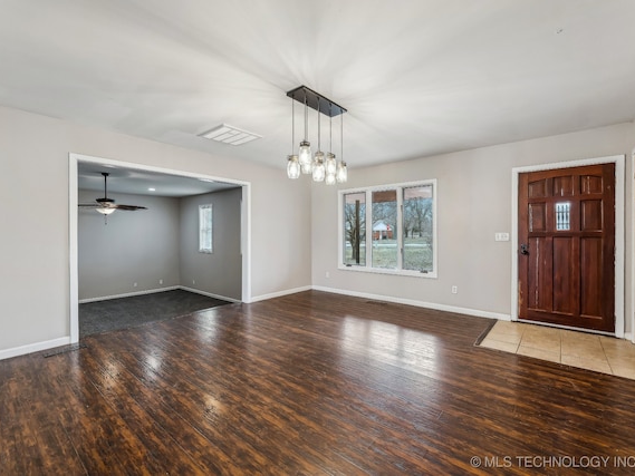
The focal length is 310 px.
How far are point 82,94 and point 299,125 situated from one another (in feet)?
7.16

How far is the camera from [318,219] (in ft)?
22.7

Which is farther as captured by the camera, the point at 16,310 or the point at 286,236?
the point at 286,236

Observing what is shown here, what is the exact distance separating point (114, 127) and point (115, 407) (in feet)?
10.5

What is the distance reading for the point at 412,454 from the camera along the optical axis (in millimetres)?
1840

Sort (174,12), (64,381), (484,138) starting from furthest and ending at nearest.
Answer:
(484,138) > (64,381) > (174,12)

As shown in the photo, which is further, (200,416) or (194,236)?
(194,236)

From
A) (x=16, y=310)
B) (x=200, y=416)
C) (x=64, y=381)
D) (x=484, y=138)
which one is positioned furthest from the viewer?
(x=484, y=138)

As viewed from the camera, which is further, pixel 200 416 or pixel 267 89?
pixel 267 89

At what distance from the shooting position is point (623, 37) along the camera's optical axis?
6.97 ft

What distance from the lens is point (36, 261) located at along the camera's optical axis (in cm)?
345

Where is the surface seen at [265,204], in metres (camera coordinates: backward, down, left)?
(-6.03, -0.65, 1.02)

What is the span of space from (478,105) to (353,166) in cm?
304

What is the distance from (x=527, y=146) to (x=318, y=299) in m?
4.18

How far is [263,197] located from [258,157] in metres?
0.88

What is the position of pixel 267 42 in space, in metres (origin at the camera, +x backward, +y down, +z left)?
(-2.16, -1.36, 0.35)

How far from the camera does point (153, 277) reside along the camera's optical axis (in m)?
8.01

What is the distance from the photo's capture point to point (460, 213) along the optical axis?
5072mm

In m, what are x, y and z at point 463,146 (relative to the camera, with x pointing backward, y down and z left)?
(-4.74, -1.39, -2.21)

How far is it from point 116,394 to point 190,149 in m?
3.53

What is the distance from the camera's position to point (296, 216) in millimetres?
6693

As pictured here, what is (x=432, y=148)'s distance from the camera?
4.86m

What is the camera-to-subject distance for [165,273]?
827cm
